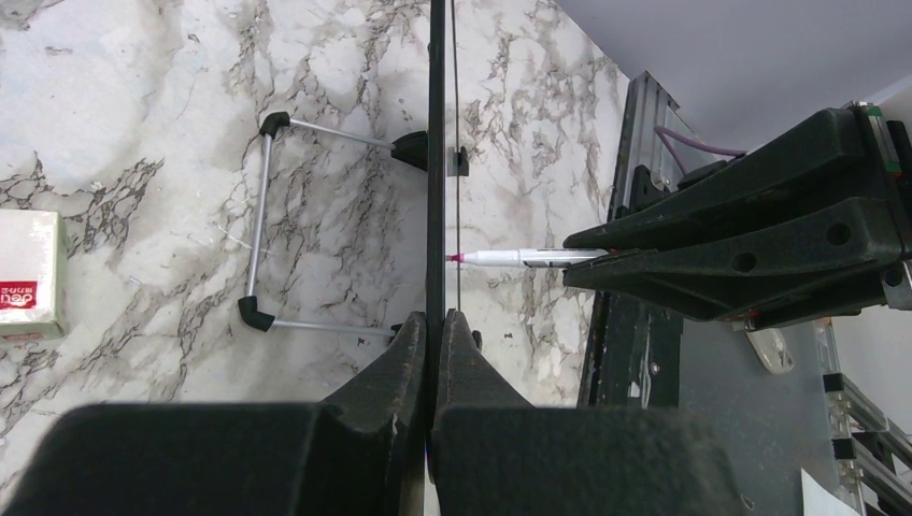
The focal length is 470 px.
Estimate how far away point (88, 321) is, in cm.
24.0
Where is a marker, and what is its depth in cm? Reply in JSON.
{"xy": [540, 258], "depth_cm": 23.1}
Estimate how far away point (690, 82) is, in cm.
74.3
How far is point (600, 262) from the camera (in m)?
0.22
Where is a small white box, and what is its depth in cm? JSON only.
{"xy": [32, 247], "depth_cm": 21.0}
